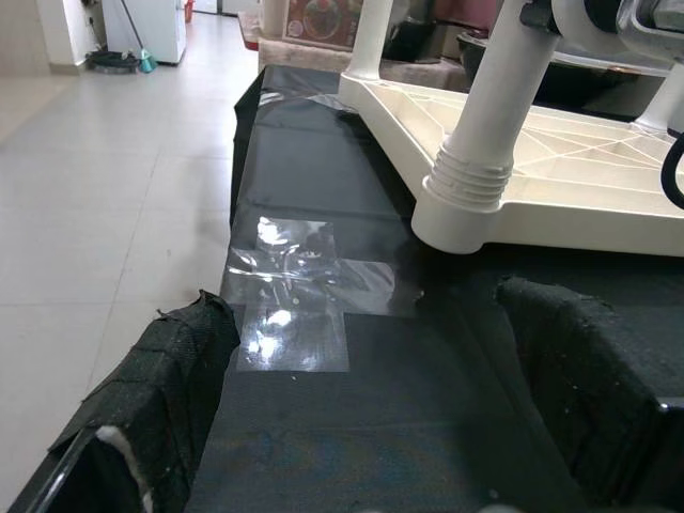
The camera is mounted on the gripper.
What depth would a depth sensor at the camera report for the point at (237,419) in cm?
17.6 centimetres
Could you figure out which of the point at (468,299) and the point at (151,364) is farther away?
the point at (468,299)
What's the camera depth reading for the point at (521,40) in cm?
21.2 centimetres
